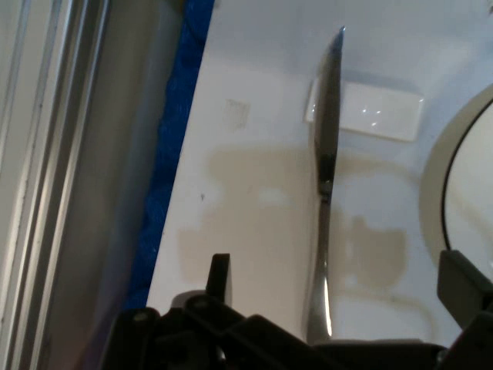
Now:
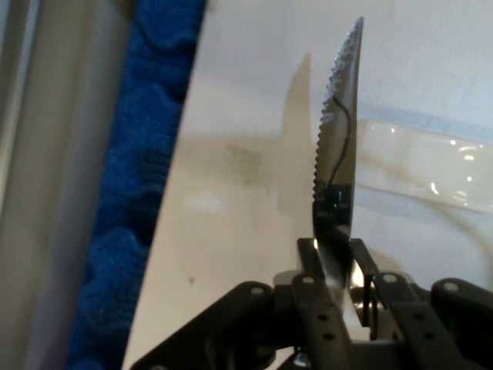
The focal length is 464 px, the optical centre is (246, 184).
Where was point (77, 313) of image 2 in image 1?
[135, 251]
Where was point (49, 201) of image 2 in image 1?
[117, 163]
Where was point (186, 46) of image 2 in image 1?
hidden
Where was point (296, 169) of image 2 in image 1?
[273, 117]
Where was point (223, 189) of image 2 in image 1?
[223, 131]
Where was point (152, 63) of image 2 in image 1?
[195, 52]
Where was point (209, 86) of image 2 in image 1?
[215, 59]
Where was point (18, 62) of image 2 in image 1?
[93, 48]
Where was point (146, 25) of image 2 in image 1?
[191, 21]
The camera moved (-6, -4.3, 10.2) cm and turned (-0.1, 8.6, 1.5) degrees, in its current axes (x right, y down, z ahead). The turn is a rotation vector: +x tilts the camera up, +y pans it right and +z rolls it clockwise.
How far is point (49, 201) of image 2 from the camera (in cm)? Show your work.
In image 1: (117, 163)
Lens distortion: small
Corrected for the turn = (117, 163) rotated by (0.1, -8.6, -1.5) degrees = (38, 166)
Shift in y = 166 - 201 = -35 px
Pixels from centre = 166 - 184 = -18 px
Depth = (focal length * move down - pixels from centre * move ahead) / shift = (464 * (-4.3) - (-18) * 10.2) / (-35) = (-1995.2 - (-183.6)) / (-35) = -1811.6 / (-35) = 51.8 cm
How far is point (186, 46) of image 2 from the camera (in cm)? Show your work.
In image 1: hidden, so can't triangulate
Depth: about 42.5 cm
